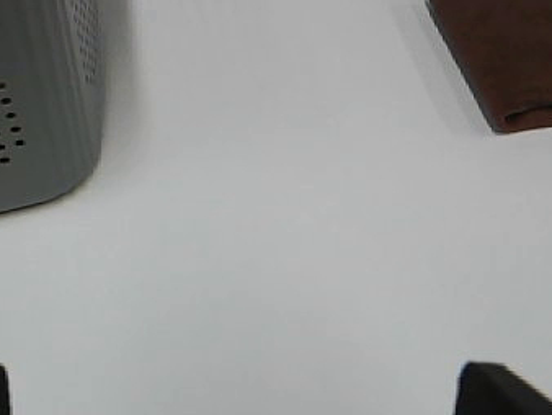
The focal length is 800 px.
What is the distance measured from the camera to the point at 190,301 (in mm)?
432

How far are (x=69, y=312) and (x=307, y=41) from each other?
265 mm

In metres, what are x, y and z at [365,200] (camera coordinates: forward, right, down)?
(0.479, 0.052, -0.004)

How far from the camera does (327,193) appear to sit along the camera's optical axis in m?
0.483

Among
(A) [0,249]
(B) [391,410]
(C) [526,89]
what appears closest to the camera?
(B) [391,410]

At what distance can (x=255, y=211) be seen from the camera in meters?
0.473

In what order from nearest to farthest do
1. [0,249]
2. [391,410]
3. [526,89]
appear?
[391,410] → [0,249] → [526,89]

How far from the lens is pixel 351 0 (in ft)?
1.987

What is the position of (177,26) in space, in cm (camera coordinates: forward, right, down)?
(58.5, -7.2, -13.2)

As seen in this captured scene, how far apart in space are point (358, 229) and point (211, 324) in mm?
104

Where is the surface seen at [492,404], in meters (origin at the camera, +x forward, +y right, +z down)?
(0.106, 0.028, 0.025)

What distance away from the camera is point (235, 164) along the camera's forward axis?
49.7 cm

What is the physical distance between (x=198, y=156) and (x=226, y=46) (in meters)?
0.108

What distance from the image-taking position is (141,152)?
19.80 inches

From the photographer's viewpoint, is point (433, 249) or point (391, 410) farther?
point (433, 249)

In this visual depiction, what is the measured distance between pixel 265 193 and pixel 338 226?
1.94 inches

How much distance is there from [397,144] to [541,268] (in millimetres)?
116

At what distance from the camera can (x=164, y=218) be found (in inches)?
18.47

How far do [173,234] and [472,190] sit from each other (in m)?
0.179

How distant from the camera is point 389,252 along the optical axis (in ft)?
1.491

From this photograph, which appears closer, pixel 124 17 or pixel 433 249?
pixel 433 249

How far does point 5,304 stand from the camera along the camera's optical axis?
42.8cm

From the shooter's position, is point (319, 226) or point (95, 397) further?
point (319, 226)
